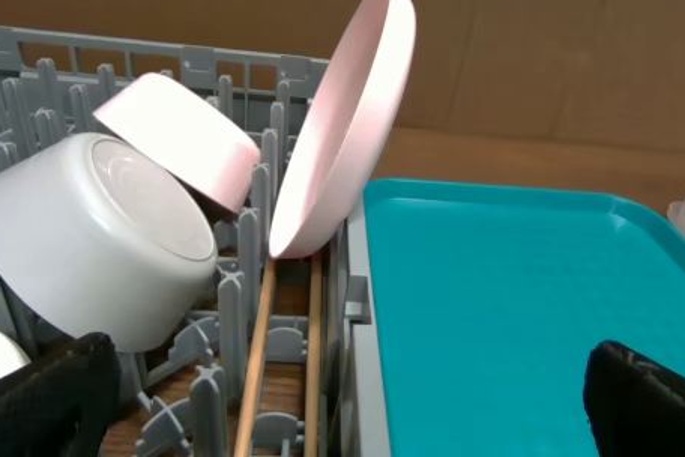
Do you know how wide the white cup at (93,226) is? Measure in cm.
10.2 centimeters
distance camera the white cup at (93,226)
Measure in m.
0.201 meters
